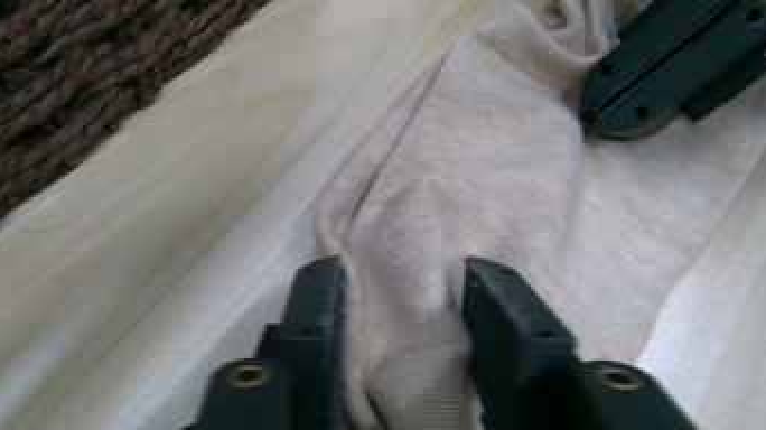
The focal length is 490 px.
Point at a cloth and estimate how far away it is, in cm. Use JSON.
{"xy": [478, 178], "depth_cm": 10.4}
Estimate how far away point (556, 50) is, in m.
0.127
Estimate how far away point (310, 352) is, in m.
0.070
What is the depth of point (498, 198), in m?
0.102
